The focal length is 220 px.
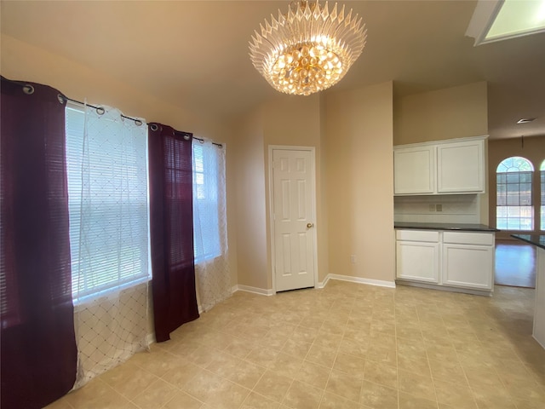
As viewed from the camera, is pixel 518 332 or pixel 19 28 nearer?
pixel 19 28

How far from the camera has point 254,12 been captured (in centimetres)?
169

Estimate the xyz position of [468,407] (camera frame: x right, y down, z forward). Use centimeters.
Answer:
(122, 126, 138)

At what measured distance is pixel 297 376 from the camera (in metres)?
1.67

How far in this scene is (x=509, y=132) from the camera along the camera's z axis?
228 inches

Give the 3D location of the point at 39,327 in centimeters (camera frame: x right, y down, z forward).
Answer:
(-148, 78, 142)

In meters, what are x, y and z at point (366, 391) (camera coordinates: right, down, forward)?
(0.64, 1.28, 1.52)

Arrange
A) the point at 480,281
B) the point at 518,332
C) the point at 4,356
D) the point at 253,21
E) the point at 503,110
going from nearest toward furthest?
1. the point at 4,356
2. the point at 253,21
3. the point at 518,332
4. the point at 480,281
5. the point at 503,110

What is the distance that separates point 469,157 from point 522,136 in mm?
5591

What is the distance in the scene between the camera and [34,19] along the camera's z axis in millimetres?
1375

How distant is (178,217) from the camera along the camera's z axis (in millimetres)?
2346

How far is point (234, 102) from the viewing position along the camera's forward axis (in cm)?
283

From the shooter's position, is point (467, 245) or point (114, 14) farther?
point (467, 245)

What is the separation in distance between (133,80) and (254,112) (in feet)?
4.84

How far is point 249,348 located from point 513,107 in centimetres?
596

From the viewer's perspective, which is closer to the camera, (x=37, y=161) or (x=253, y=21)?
(x=37, y=161)

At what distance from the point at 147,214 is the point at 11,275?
92 centimetres

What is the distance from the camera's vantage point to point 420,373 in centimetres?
166

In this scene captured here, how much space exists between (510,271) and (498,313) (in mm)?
2077

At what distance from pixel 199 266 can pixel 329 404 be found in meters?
1.85

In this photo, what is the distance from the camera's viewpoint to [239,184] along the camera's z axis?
10.8 ft

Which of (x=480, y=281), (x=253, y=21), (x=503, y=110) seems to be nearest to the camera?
(x=253, y=21)

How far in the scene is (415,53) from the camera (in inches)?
94.9
